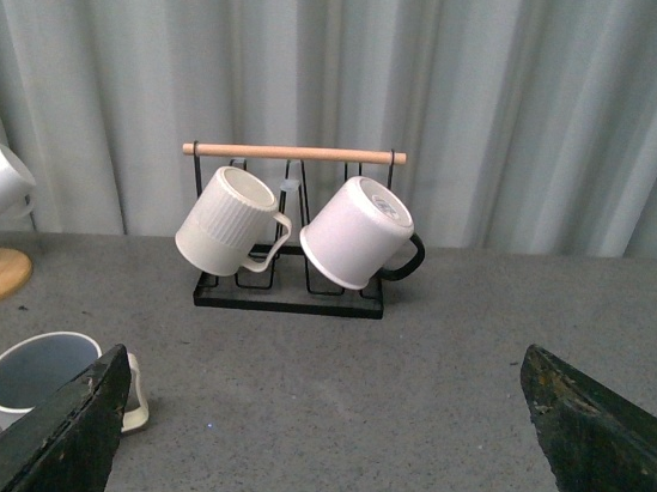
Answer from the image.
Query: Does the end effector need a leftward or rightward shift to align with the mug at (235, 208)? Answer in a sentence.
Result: To grasp the mug at (235, 208), the jaws have to slide left.
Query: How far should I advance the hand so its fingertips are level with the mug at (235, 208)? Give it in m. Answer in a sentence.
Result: The approach depth from the fingertips to the mug at (235, 208) is about 0.363 m.
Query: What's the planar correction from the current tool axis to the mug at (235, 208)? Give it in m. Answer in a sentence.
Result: To center the mug at (235, 208) on the tool axis, the gripper moves 0.052 m to the left and 0.136 m down.
